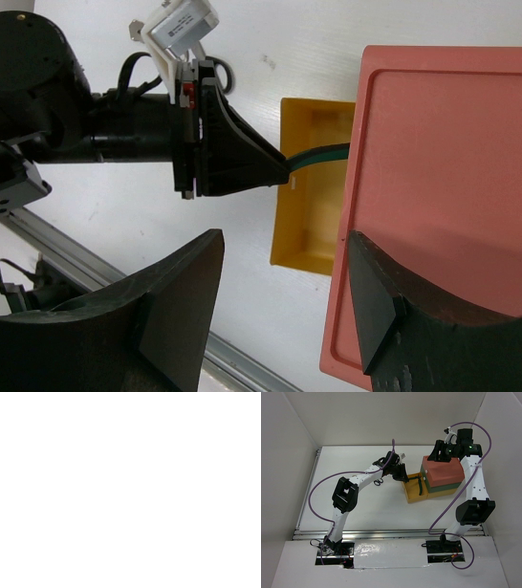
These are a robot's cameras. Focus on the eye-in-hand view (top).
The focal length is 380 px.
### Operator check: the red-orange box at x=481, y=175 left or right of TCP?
From what I can see, right.

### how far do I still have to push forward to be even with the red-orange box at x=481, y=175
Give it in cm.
Around 4.0 cm to go.

